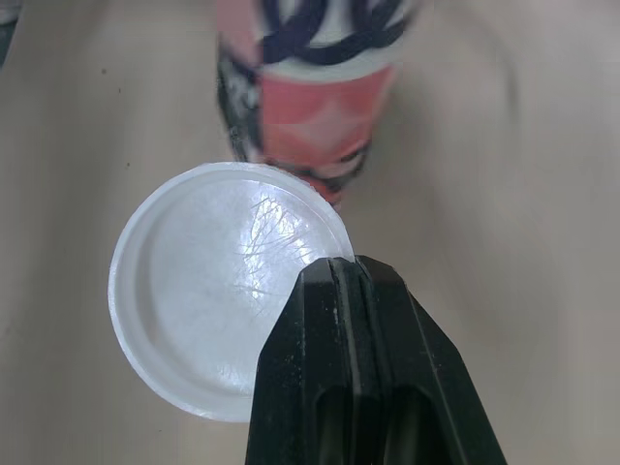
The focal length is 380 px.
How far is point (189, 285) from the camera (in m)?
0.108
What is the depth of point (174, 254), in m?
0.108
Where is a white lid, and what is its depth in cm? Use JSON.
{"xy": [211, 254], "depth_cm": 10.9}
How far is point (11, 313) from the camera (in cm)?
16.2
